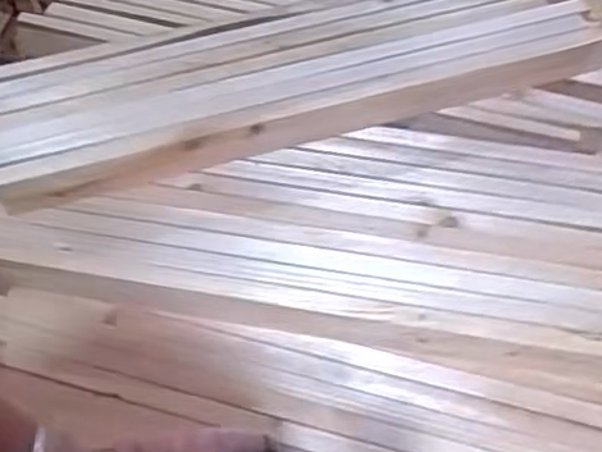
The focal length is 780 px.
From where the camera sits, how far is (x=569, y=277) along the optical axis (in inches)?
22.04

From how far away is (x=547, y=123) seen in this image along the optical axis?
64.2 cm

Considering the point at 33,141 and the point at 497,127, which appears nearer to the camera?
the point at 33,141

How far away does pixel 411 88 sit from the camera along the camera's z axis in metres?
0.61

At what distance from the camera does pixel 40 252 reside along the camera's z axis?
0.57m

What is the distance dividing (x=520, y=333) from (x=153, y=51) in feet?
1.18

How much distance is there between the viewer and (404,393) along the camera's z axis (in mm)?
553

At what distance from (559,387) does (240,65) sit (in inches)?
13.30

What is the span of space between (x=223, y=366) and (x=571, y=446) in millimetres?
243

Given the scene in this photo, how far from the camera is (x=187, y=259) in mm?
568

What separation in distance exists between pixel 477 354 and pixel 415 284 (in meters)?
0.06

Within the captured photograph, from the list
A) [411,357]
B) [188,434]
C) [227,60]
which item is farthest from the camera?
[227,60]

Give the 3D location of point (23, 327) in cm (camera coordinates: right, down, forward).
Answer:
(-20.8, 7.6, 58.3)

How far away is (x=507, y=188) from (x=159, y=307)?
281 mm

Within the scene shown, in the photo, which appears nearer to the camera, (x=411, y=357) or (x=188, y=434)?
(x=188, y=434)

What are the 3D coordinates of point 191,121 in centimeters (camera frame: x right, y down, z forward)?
(-8.3, -8.0, 59.1)

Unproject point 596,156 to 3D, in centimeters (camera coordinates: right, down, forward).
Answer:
(23.5, -5.5, 63.1)

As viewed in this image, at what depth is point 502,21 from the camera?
646 millimetres

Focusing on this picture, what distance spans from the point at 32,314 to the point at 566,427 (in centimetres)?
39.2

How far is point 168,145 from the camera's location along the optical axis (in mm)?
586

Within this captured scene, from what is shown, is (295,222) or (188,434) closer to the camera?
(188,434)

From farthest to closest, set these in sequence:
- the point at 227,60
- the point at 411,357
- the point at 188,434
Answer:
the point at 227,60 → the point at 411,357 → the point at 188,434

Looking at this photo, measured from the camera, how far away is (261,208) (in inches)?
23.34
